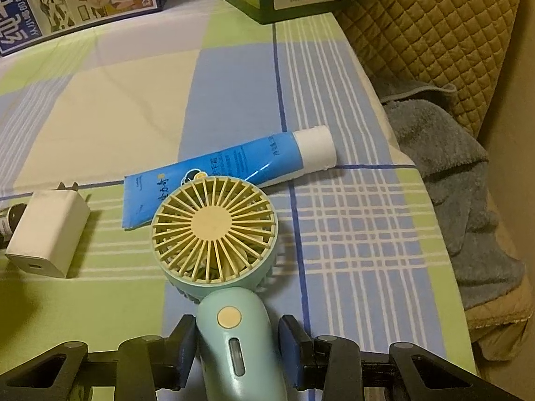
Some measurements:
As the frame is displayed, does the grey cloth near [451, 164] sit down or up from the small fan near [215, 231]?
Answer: up
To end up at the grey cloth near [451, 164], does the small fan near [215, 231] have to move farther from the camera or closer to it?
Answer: farther
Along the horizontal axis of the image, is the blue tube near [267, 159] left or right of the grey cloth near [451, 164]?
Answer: left
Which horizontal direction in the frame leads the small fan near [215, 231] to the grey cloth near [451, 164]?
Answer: right
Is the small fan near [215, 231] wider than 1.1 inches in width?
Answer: yes
